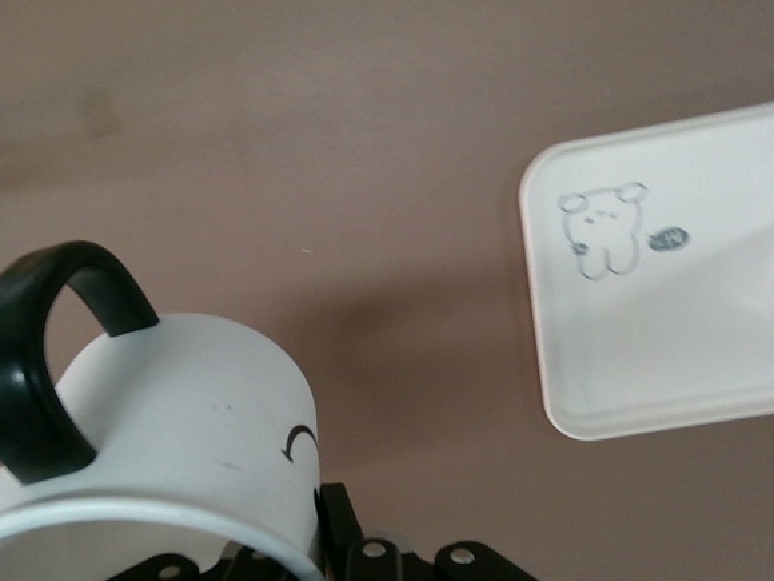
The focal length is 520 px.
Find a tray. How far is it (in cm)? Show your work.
Position in the image: (683, 351)
Edge pixels: (644, 129), (680, 426)
Size in pixels = √((680 − 644)² + (426 − 129)²) = 299 px
Real size ≈ 22.2 cm
Distance from the camera = focal length × real size ÷ size in pixels = 520 × 22.2 ÷ 299 = 38.6 cm
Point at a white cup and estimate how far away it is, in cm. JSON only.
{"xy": [178, 417], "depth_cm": 12.3}
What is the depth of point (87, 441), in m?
0.109
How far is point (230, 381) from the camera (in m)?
0.140
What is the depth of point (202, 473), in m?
0.113
